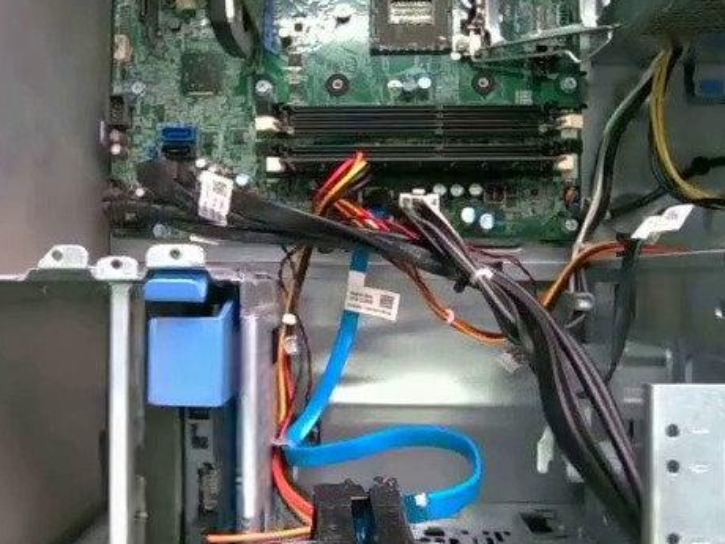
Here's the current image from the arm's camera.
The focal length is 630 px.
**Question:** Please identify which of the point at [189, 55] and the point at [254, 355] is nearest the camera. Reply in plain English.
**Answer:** The point at [254, 355] is nearer.

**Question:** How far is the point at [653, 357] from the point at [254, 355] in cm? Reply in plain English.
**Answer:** 15.7cm or so.

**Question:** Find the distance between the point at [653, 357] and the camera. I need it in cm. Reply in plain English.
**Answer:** The point at [653, 357] sits about 25.0cm away.

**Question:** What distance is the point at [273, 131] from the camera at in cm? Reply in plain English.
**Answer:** 30.8cm, roughly.

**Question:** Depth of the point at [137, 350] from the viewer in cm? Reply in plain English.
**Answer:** Approximately 18.6cm.

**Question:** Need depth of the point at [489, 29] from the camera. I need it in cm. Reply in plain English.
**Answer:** 31.7cm from the camera.

